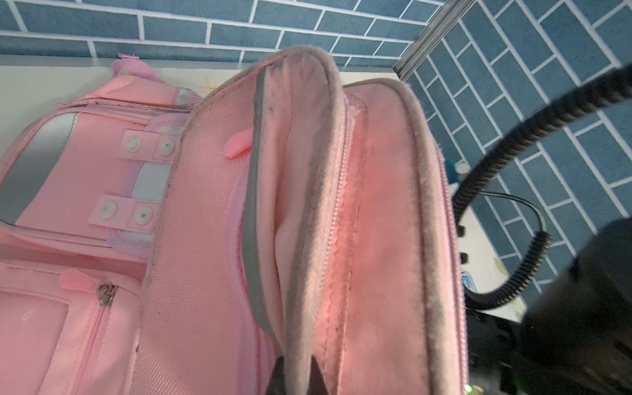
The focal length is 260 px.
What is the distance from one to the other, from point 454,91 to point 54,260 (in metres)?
0.741

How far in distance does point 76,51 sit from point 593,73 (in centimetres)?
77.3

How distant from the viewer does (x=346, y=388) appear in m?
0.084

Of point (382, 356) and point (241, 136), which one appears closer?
point (382, 356)

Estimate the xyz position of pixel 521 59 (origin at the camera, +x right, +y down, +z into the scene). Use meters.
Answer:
(0.378, -0.237, 0.544)

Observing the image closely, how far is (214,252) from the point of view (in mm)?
142

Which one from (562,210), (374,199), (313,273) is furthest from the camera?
(562,210)

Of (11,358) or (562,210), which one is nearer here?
(11,358)

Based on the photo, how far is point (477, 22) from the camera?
58.9 centimetres

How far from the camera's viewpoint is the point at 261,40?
18.16 inches

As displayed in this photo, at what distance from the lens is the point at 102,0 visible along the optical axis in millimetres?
309

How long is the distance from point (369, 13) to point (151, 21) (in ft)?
1.230

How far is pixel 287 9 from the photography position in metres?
0.434

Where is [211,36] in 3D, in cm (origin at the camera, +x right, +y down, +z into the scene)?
(-16.5, -23.3, 41.1)

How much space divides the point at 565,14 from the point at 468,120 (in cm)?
19.6

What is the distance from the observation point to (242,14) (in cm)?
40.6

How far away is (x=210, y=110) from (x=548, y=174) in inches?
24.25

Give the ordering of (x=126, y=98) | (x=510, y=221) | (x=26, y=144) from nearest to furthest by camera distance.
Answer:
(x=26, y=144) → (x=126, y=98) → (x=510, y=221)

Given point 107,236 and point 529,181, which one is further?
point 529,181

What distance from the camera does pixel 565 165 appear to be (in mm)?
516

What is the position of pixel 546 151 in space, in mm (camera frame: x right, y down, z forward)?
(423, -77, 534)

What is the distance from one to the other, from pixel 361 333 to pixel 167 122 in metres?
0.286

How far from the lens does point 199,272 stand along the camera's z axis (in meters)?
0.141
